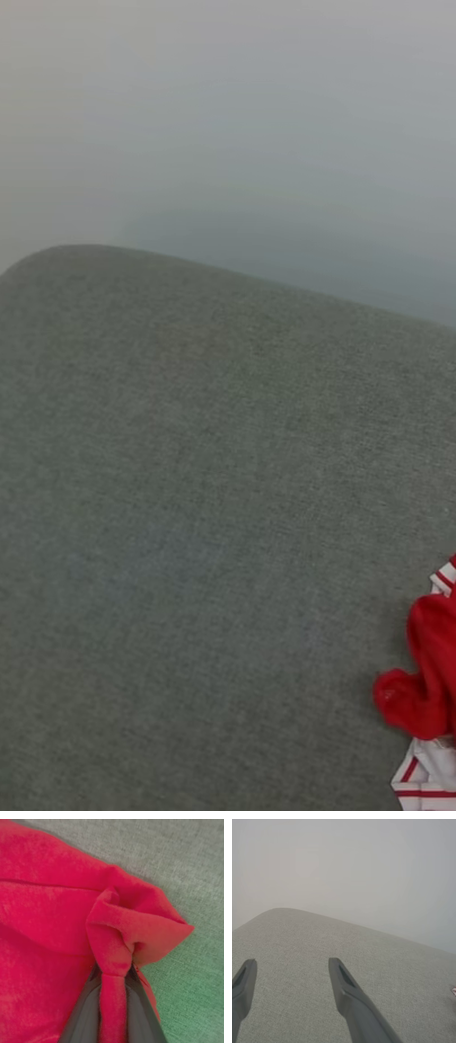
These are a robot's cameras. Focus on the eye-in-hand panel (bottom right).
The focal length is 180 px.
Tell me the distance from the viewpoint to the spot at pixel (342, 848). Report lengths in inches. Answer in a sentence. From the lens, the spot at pixel (342, 848) is about 26.2 inches away.
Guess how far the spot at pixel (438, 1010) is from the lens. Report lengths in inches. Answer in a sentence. The distance between the lens and the spot at pixel (438, 1010) is 12.3 inches.
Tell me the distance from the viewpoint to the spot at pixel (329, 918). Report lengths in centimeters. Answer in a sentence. Relative to the camera, the spot at pixel (329, 918) sits at a depth of 50.8 centimeters.
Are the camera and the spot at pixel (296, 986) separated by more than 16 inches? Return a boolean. false
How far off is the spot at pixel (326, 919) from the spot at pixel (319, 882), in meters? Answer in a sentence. The spot at pixel (319, 882) and the spot at pixel (326, 919) sit about 0.287 meters from each other.
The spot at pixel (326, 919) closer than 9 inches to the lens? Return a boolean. false
